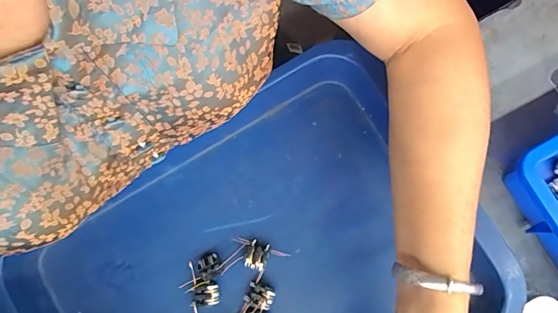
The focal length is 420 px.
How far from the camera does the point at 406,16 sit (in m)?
0.270

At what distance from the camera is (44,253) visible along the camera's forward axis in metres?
0.406

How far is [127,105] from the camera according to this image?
24.7 centimetres

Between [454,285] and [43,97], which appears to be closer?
[43,97]

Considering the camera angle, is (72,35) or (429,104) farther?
(429,104)

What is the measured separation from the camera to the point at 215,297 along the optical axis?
1.230 feet

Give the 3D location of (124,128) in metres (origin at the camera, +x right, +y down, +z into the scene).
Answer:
(-0.091, -0.017, 0.258)

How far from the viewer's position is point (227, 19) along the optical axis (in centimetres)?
23.8

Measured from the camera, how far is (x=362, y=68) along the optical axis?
375 mm

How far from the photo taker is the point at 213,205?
401 millimetres

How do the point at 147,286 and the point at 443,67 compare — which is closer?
the point at 443,67

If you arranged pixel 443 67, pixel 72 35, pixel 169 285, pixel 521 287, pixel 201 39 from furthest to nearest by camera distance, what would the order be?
pixel 169 285 > pixel 521 287 > pixel 443 67 > pixel 201 39 > pixel 72 35

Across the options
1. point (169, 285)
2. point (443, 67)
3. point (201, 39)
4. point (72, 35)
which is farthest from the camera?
point (169, 285)

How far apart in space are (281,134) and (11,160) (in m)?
0.233

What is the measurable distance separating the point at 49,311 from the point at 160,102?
9.88 inches

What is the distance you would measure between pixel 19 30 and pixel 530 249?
448 mm

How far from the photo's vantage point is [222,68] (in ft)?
0.811

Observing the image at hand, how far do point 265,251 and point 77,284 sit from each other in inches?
6.93

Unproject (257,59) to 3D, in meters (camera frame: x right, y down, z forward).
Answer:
(-0.013, -0.060, 0.265)

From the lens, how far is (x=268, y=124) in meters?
0.412

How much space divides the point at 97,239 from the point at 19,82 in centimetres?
24.5

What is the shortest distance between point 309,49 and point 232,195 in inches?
5.95

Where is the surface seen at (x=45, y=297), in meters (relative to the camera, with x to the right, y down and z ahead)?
(-0.207, 0.125, 0.387)
